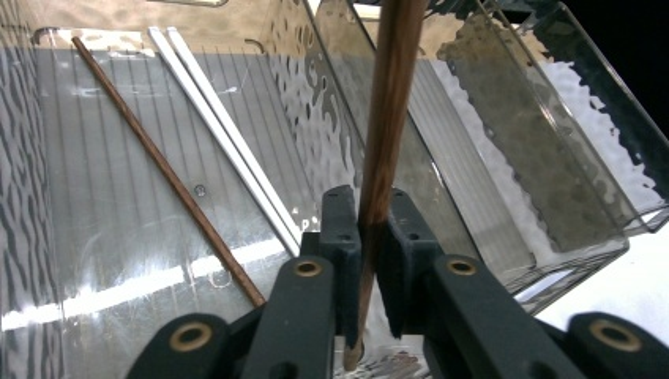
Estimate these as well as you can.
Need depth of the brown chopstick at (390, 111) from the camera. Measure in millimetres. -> It's about 70 millimetres away.
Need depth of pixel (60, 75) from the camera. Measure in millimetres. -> It's about 207 millimetres away.
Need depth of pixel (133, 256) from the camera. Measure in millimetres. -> It's about 183 millimetres away.
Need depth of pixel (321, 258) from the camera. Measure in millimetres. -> It's about 75 millimetres away.
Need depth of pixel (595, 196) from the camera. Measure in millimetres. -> It's about 262 millimetres away.
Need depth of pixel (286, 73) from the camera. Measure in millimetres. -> It's about 252 millimetres away.
